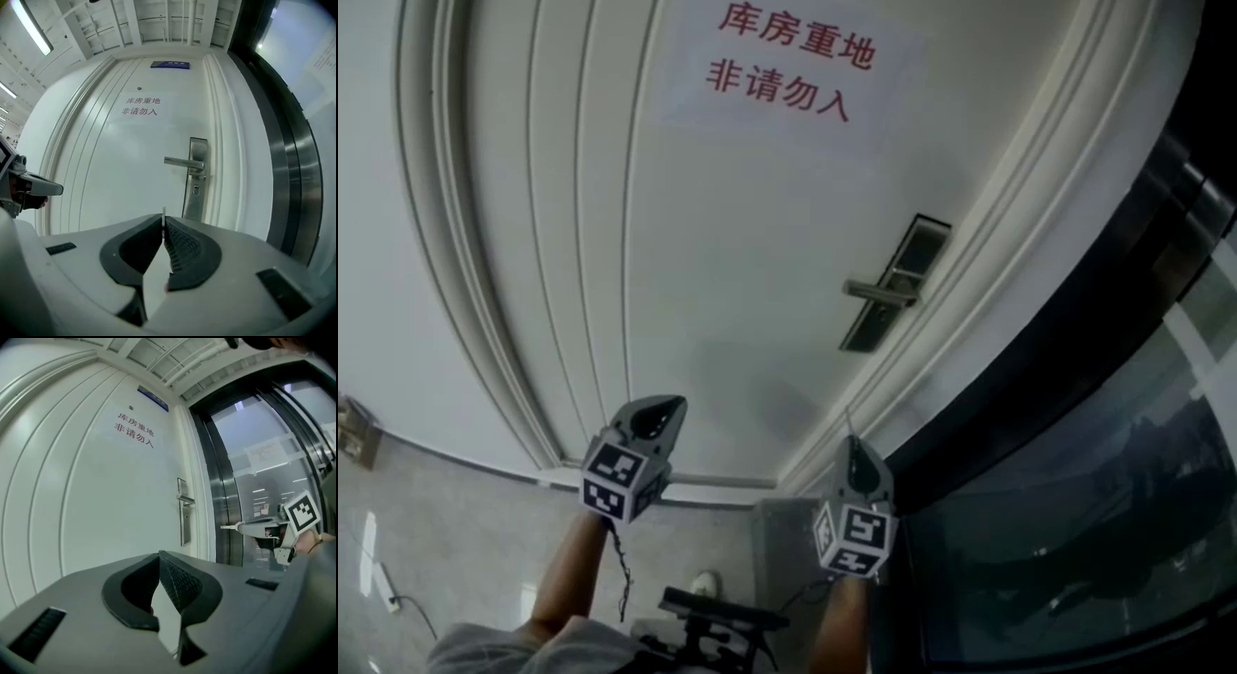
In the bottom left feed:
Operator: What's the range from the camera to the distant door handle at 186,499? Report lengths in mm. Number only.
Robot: 397
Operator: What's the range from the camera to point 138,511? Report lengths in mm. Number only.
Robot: 310
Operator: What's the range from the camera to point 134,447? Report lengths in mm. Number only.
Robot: 335
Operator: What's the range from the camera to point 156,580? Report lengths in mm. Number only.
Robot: 93
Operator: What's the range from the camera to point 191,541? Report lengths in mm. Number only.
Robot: 495
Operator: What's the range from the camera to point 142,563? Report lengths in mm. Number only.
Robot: 80
